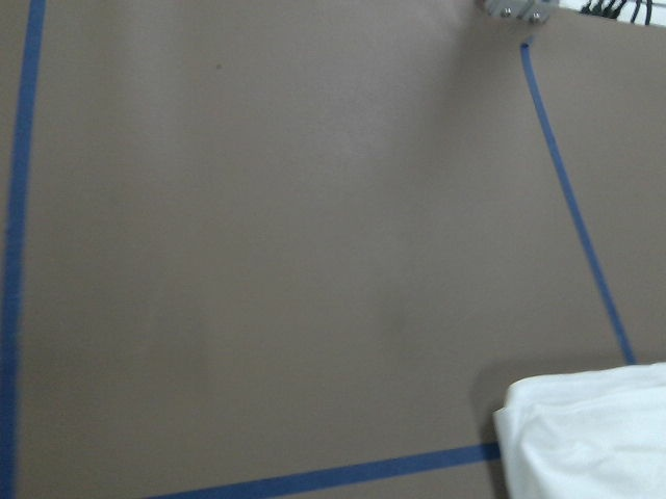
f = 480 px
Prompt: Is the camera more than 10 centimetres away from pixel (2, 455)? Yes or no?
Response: Yes.

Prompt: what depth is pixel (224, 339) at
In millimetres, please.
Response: Its depth is about 284 millimetres.

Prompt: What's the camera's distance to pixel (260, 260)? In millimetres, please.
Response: Its depth is about 307 millimetres.

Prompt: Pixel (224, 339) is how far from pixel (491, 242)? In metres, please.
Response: About 0.205 metres, straight-line.

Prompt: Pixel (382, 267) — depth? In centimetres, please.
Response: Roughly 32.8 centimetres.

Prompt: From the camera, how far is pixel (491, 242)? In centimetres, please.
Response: Somewhere near 36.0 centimetres.

